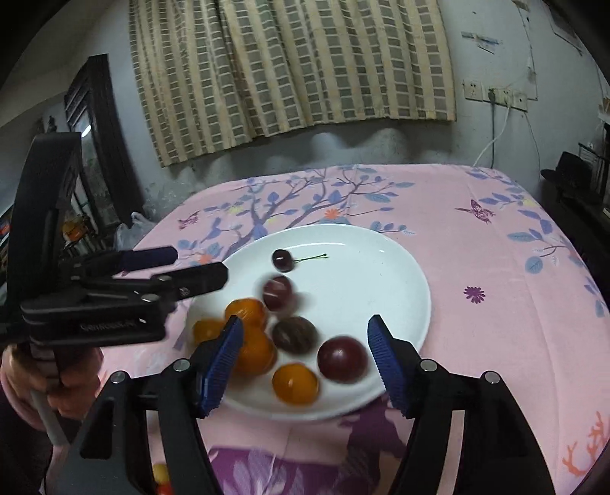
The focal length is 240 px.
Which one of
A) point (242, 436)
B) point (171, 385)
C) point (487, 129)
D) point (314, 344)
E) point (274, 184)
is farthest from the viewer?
point (487, 129)

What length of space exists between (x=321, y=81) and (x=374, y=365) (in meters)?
0.901

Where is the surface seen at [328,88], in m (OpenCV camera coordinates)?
(0.079, -0.607, 0.668)

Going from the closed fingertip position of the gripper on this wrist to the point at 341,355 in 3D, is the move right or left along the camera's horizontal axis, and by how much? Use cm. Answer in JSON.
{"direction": "right", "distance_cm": 2.4}

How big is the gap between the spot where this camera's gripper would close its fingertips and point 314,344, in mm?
88

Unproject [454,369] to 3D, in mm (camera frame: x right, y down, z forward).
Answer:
(127, 94, 156)

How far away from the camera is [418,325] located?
0.175 m

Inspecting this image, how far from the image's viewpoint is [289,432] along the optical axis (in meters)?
0.150

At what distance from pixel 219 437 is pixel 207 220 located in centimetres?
43.1

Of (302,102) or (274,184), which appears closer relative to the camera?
(274,184)

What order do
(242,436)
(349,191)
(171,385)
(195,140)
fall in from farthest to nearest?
(195,140) → (349,191) → (242,436) → (171,385)

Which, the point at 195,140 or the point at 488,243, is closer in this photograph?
the point at 488,243

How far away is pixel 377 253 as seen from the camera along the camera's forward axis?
0.892 ft

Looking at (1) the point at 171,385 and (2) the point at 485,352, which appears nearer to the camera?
(1) the point at 171,385

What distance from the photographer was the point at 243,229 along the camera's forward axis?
16.29 inches

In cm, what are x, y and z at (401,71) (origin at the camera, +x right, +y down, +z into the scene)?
(30.4, -60.4, 52.6)

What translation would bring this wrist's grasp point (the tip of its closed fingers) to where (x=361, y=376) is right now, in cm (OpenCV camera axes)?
(4.1, 5.2, 3.1)

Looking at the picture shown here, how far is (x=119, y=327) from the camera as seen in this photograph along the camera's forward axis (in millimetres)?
80

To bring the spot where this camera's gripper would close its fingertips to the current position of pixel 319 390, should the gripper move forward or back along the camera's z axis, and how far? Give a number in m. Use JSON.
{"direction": "forward", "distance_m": 0.022}

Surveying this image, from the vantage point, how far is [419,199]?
1.247 ft

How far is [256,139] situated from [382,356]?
105.5 centimetres

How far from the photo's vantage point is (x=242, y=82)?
66.5cm

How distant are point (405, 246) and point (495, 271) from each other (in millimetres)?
129

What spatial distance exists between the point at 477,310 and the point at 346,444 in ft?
0.588

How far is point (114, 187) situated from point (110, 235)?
0.454 m

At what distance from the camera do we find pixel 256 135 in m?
0.824

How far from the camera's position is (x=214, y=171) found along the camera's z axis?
1091 mm
